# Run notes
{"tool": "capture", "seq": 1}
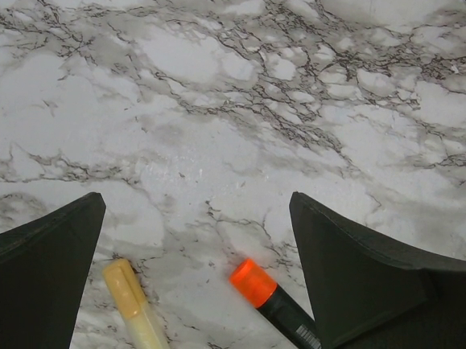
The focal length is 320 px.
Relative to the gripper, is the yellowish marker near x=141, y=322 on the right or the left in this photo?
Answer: Left
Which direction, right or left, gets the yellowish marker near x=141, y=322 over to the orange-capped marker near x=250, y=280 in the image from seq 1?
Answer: Right
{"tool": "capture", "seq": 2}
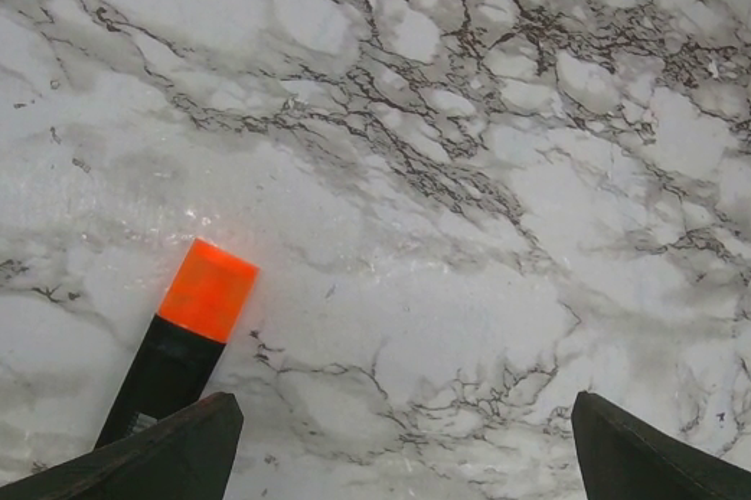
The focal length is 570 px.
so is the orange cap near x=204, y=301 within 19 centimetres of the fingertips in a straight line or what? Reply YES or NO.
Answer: YES
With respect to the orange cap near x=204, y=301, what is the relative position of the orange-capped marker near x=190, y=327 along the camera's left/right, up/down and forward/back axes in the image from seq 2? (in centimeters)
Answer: 0.4 centimetres to the left / 1.0 centimetres down / 0.2 centimetres back
